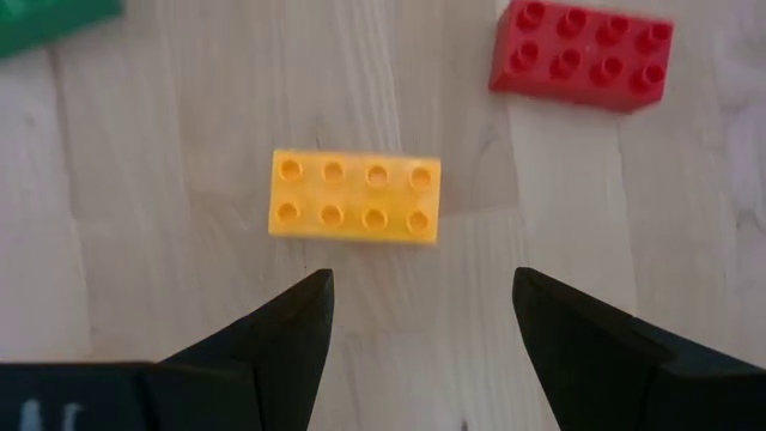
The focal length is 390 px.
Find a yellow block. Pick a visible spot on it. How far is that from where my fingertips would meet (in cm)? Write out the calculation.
Where the fingertips would meet: pixel (420, 284), depth ≈ 10.9 cm
Yellow block: pixel (354, 195), depth ≈ 14.2 cm
Ahead = object depth - fingertip depth = 14.2 - 10.9 = 3.3 cm
Right of the fingertips ≈ -2.1 cm
Down from the fingertips ≈ -2.7 cm
Distance = √(ahead² + right² + down²) = √(3.3² + (-2.1)² + (-2.7)²) = 4.8 cm
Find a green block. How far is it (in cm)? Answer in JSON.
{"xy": [49, 24], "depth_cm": 15.1}
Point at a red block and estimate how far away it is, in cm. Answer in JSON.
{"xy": [582, 54], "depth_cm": 14.3}
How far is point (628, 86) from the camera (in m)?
0.147
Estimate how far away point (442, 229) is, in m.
0.164
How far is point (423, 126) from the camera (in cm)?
16.4
